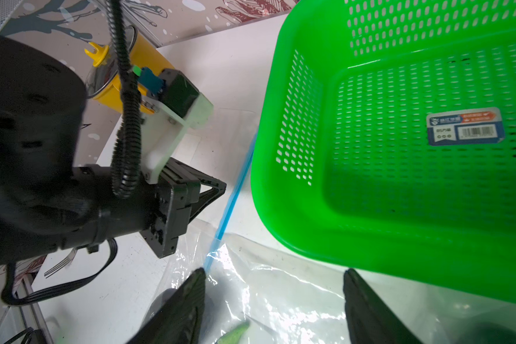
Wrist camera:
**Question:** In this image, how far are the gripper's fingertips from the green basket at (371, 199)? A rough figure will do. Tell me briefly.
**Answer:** The distance from the fingertips to the green basket at (371, 199) is 15 centimetres.

